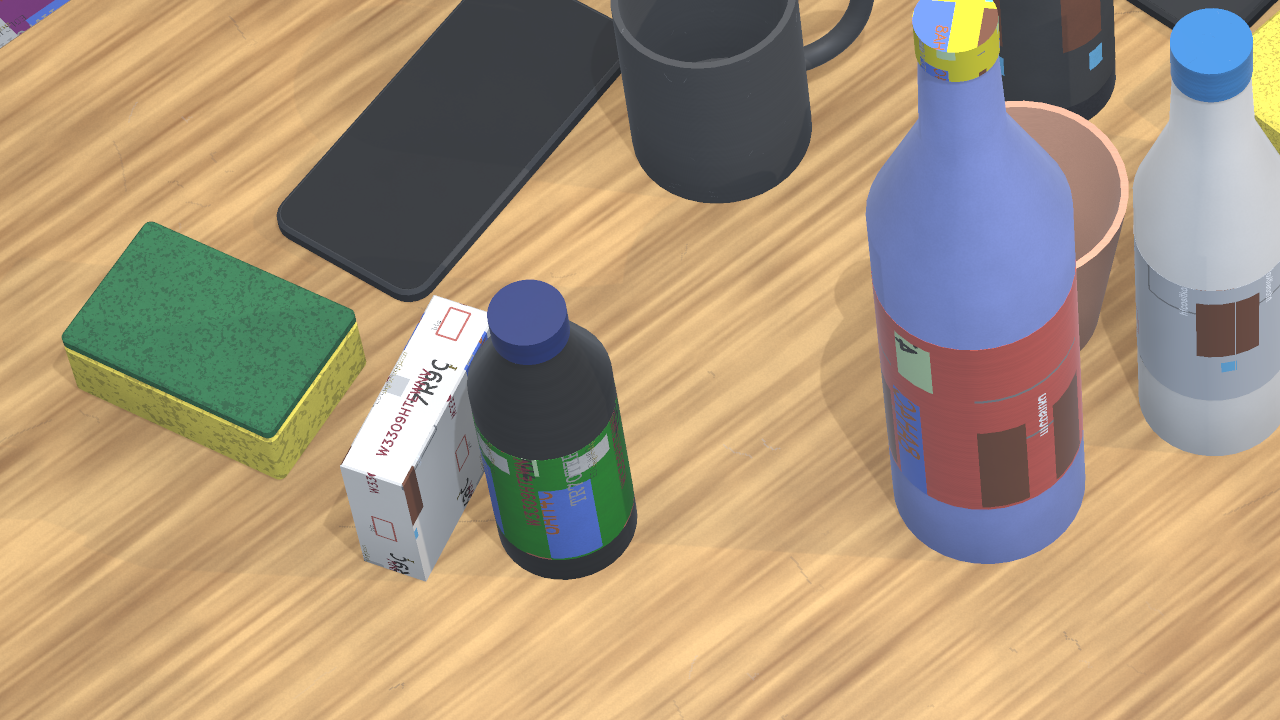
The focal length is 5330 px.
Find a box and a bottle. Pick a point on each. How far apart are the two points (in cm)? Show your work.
Box: pixel (419, 445), depth: about 205.8 cm
Bottle: pixel (976, 307), depth: about 194.1 cm
Offset in the image plane: about 21.4 cm
Depth offset = 205.8 - 194.1 = 11.7 cm
Distance = sqrt(offset in the image plane^2 + depth offset^2) = sqrt(21.4^2 + 11.7^2) = 24.4 cm
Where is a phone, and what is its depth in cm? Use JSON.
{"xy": [452, 140], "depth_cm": 221.7}
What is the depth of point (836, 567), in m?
2.093
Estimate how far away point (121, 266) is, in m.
2.161
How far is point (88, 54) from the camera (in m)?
2.271
